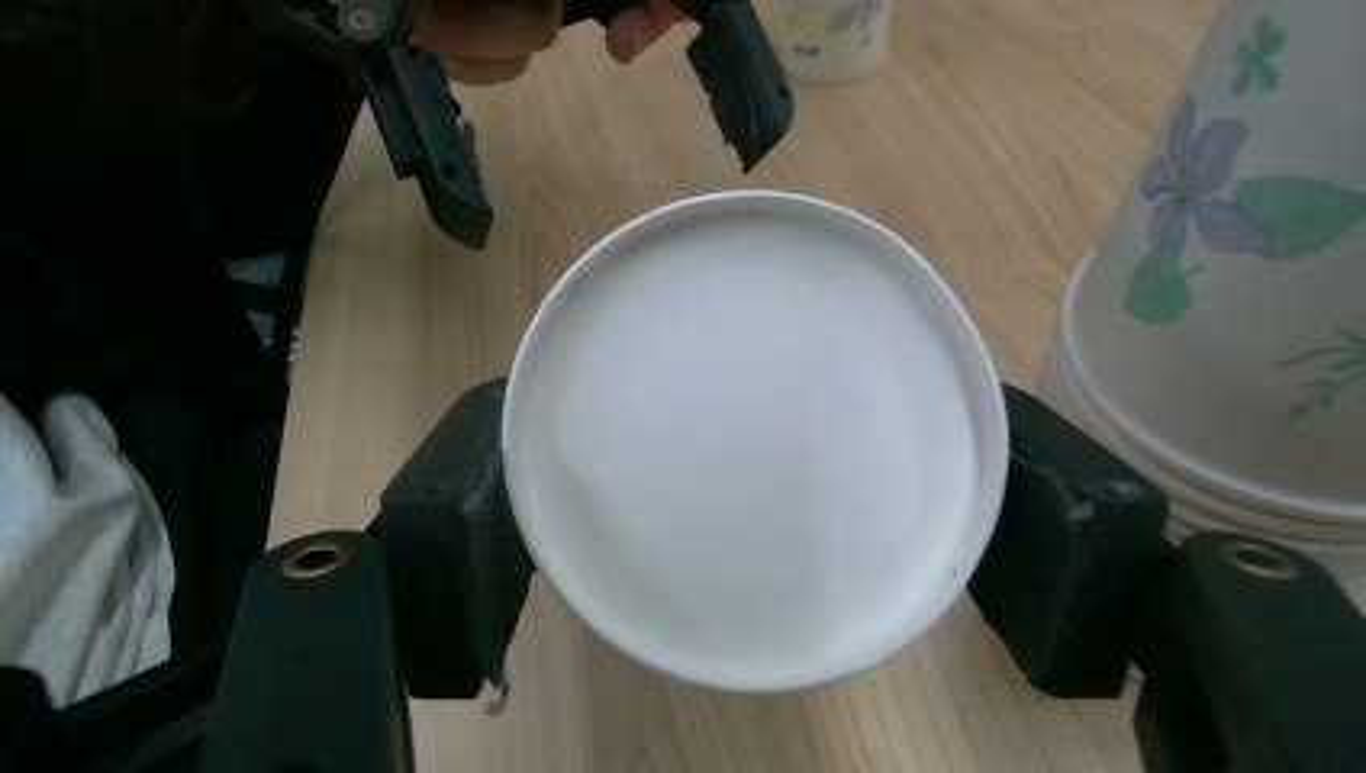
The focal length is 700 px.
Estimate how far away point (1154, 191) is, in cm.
10.4
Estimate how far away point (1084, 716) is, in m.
0.175
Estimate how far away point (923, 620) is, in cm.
7.2
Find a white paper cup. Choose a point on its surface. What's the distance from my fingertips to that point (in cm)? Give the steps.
Where the fingertips would meet: pixel (737, 427), depth ≈ 11.2 cm
White paper cup: pixel (755, 407), depth ≈ 7.8 cm
Ahead = object depth − fingertip depth = 7.8 − 11.2 = -3.4 cm
Right of the fingertips ≈ -0.1 cm
Down from the fingertips ≈ -0.4 cm
Total distance = √(ahead² + right² + down²) = √((-3.4)² + (-0.1)² + (-0.4)²) = 3.4 cm
